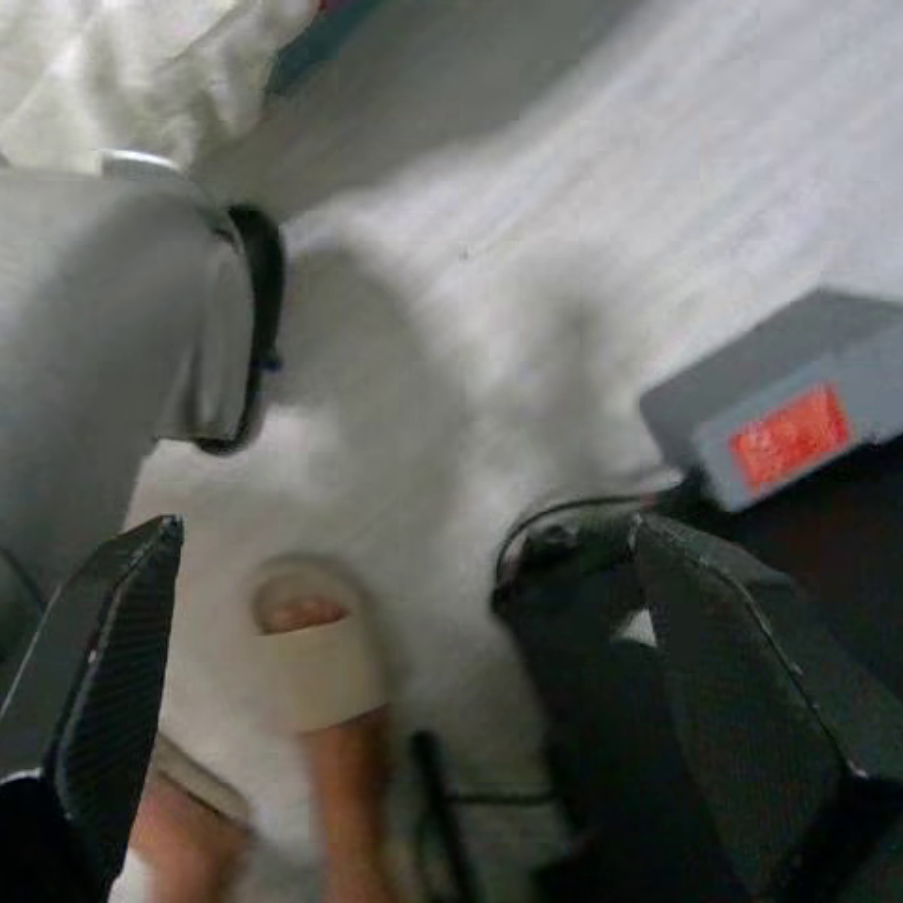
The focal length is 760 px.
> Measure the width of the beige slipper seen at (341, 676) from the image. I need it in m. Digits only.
0.095
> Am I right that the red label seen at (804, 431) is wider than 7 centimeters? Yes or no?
No.
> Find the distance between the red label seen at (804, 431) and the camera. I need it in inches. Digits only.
18.5
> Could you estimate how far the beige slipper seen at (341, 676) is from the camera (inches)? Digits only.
25.0
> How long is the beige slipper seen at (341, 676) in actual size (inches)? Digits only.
5.6
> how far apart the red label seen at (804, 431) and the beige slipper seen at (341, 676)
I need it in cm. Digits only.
38.9
